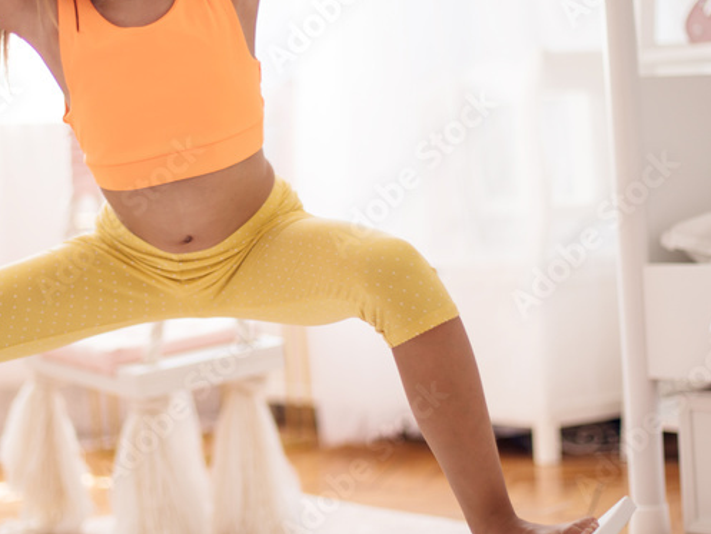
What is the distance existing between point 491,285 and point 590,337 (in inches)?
9.8

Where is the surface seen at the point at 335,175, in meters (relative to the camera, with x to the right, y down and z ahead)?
(-0.05, -0.22, 2.96)

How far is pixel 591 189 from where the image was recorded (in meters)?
2.92

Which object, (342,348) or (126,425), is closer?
(126,425)

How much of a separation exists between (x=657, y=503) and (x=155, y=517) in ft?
2.67

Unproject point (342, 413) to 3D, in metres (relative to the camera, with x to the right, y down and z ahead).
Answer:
(-0.03, 0.35, 2.96)

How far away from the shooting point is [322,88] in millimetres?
2986

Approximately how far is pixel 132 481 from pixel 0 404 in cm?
129

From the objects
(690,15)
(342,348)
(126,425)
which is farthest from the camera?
(342,348)

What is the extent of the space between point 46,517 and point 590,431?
1358 mm

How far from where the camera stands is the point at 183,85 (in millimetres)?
1401

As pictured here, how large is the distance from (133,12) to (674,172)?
1042 mm

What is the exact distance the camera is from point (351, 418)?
2.95 metres

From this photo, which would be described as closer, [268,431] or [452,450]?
[452,450]

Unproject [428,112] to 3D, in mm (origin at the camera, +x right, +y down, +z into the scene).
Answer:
(169, -360, 2852)

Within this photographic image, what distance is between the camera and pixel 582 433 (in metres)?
2.98

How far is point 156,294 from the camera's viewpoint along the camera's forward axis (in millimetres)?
1441

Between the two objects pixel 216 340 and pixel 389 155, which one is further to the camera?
pixel 389 155

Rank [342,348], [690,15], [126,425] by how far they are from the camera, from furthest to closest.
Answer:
[342,348] > [690,15] > [126,425]

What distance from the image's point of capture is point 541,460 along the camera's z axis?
8.86 feet

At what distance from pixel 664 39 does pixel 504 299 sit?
87 centimetres

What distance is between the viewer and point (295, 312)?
4.60ft

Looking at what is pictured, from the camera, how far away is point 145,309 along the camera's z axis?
145 cm
